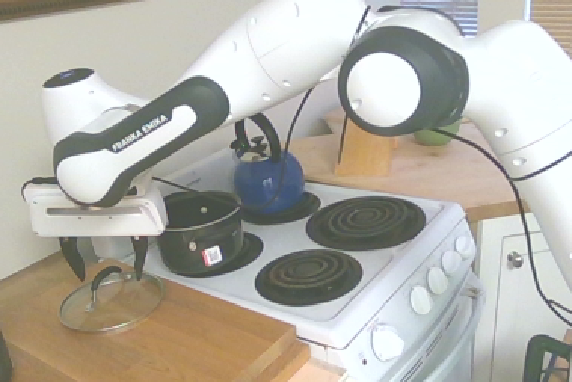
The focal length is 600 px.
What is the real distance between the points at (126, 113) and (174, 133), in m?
0.13
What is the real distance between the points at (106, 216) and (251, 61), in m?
0.39
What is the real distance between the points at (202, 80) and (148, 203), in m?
0.29
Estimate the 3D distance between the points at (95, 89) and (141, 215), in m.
0.20
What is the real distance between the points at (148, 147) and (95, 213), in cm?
26.5
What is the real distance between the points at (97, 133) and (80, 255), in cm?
31.9
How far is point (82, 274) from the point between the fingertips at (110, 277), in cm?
4.5
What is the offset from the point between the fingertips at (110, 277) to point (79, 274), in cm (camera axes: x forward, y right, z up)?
-1.8, -4.5, 0.7
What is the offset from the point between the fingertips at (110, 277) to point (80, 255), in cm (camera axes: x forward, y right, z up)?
-2.6, -4.0, 3.7
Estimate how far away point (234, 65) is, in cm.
65.4
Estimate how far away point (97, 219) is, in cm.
90.6
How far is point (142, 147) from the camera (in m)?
0.69
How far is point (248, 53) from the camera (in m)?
0.65
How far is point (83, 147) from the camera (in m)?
0.70
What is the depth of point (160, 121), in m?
0.67
